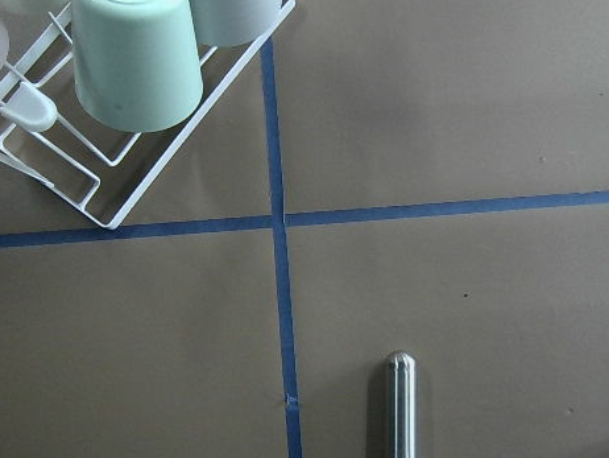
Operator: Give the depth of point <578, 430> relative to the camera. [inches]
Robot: Its depth is about 17.1 in.
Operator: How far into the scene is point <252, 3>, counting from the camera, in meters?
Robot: It's roughly 0.373 m from the lens.
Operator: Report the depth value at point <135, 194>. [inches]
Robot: That's 18.1 in.
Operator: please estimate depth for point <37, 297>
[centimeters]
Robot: 45.7 cm from the camera.
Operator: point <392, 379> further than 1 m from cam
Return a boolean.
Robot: false
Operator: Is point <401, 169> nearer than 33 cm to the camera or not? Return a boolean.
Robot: false
